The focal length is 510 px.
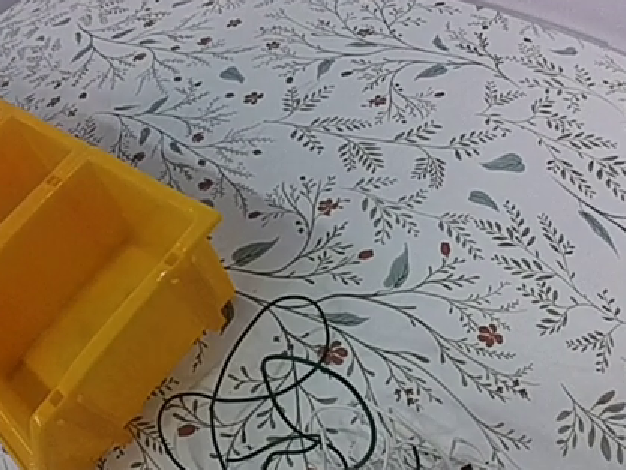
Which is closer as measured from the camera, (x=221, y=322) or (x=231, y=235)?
(x=221, y=322)

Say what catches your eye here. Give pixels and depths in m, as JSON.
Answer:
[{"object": "floral-printed counter", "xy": [527, 155], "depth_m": 0.348}]

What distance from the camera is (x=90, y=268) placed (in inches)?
13.00

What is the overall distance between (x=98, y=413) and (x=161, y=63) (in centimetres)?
37.7

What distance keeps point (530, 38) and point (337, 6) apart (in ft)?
0.660

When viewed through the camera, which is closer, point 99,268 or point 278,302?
point 278,302

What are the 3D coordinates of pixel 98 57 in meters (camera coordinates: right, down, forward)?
(-0.244, -0.204, 0.527)

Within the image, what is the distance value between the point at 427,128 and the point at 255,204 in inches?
5.57

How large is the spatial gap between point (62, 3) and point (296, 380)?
0.686m

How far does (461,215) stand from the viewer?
327 millimetres

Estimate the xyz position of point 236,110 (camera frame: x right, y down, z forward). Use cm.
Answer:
(-6.5, -10.6, 42.3)

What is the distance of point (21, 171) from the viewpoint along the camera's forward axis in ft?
1.222

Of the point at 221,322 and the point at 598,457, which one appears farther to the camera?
the point at 221,322

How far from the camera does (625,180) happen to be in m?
0.322

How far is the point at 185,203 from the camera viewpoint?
262 mm

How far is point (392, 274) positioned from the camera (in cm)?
30.9

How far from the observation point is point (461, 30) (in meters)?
0.449

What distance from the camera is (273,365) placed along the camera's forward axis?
28.5 cm
